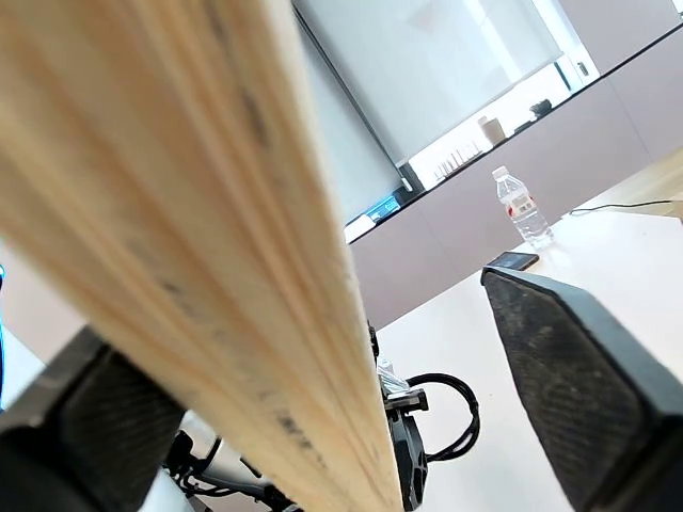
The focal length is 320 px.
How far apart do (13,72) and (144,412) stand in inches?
2.36

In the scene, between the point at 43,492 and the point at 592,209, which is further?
the point at 592,209

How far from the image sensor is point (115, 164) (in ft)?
0.173

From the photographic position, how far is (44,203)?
0.052m

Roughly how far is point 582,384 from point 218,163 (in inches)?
2.91

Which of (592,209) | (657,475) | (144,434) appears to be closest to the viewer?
(657,475)

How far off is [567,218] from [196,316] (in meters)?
1.051

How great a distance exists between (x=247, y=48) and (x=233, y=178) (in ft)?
0.065

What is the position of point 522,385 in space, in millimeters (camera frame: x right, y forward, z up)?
(42, 78, -28)

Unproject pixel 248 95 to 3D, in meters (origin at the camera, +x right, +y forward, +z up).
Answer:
(-0.016, 0.053, 0.028)

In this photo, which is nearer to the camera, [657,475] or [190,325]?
[657,475]

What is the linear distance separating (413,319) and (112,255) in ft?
3.026

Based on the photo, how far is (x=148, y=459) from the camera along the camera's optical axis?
0.063 m

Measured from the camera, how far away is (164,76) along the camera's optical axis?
0.160ft

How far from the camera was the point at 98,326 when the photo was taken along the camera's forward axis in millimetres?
65

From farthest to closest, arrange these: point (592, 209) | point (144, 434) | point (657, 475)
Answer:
point (592, 209)
point (144, 434)
point (657, 475)

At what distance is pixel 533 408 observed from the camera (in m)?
0.073

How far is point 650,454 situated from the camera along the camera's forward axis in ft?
0.142

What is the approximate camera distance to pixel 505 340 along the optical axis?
8.7 cm

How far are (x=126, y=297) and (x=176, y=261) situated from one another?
1.2 cm

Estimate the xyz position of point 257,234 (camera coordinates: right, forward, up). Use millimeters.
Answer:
(-17, 62, 7)

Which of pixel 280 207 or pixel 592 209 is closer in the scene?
pixel 280 207

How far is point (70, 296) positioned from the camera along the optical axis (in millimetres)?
61
